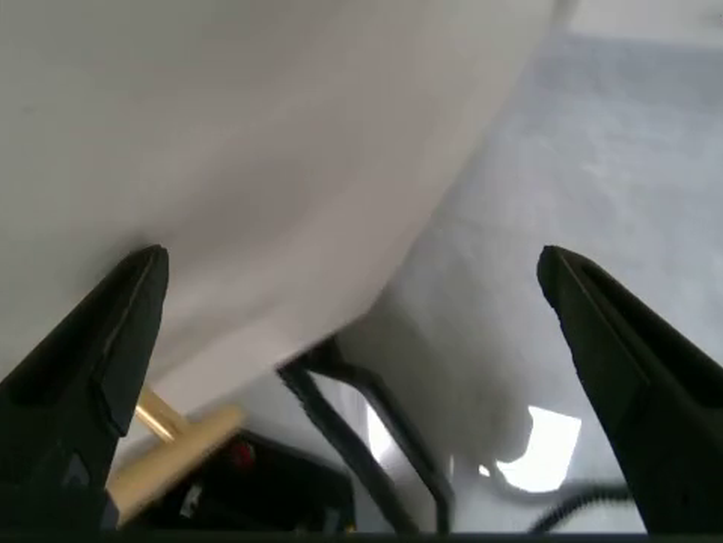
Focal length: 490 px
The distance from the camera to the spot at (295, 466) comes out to 55.5cm.
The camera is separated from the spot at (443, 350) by 71.2cm.
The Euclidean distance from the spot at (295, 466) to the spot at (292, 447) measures 2.4cm.
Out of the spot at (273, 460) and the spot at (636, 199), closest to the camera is the spot at (273, 460).
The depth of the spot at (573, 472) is 68.9cm.
